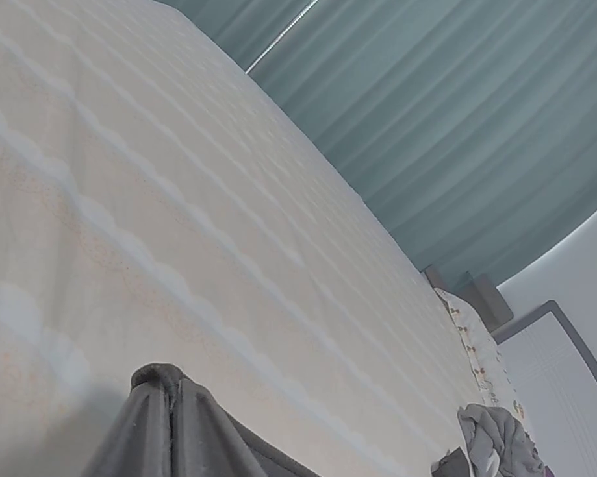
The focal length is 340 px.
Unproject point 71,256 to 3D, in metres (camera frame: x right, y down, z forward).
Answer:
(-0.100, 0.009, 0.127)

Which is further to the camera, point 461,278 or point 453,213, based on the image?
point 461,278

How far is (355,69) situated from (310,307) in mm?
1295

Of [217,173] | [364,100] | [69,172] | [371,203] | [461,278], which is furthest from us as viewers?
[461,278]

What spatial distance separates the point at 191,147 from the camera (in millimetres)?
310

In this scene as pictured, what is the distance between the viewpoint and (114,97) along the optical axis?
0.244 meters

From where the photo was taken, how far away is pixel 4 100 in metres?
0.133

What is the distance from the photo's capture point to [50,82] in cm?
17.9

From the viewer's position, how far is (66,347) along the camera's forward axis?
10.4 cm

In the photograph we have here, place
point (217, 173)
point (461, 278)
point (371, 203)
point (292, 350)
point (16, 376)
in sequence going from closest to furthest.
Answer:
1. point (16, 376)
2. point (292, 350)
3. point (217, 173)
4. point (371, 203)
5. point (461, 278)

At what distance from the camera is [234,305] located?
217mm

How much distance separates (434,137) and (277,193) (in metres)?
1.314

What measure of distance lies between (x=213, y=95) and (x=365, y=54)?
41.15 inches

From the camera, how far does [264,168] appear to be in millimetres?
467

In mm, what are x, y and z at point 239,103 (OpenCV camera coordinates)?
(-103, -261, 621)

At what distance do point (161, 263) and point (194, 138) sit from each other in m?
0.193

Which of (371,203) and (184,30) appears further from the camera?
(371,203)

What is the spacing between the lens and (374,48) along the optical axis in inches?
51.39

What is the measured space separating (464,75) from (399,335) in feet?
4.272

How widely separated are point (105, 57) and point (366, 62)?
50.24 inches

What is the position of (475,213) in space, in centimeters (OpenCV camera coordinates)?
(91.0, -11.5, 172.9)

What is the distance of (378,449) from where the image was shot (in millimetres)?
278
